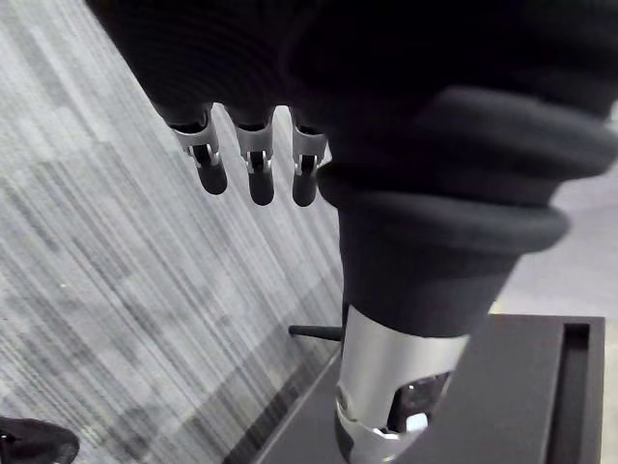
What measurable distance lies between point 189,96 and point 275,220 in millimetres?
756

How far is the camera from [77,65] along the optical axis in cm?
56.0

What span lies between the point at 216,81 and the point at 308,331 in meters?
0.770

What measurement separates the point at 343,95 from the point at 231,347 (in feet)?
2.477

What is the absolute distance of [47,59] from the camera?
529mm

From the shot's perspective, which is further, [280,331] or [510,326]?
[280,331]

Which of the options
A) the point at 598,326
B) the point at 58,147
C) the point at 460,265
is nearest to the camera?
the point at 460,265

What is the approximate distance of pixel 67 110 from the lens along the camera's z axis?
544 mm

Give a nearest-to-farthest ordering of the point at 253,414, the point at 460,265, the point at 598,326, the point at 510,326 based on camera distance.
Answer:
the point at 460,265, the point at 598,326, the point at 510,326, the point at 253,414

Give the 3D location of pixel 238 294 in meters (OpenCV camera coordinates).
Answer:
(-0.200, 0.138, 0.739)

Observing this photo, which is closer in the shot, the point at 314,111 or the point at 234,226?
the point at 314,111

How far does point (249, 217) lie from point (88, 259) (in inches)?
13.99

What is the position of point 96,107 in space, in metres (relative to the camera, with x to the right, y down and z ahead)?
(-0.436, -0.261, 0.575)

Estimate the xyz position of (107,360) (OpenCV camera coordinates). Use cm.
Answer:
(-39.8, 22.8, 55.3)

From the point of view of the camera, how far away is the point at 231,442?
2.287 feet

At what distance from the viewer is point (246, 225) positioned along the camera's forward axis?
2.536ft

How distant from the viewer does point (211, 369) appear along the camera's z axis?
68.2 centimetres

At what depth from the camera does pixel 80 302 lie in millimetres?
534

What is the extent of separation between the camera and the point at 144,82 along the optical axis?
0.080 meters

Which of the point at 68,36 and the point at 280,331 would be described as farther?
the point at 280,331

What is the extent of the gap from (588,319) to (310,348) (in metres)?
0.659

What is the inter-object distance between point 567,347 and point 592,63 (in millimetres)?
485

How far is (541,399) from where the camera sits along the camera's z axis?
0.347 metres
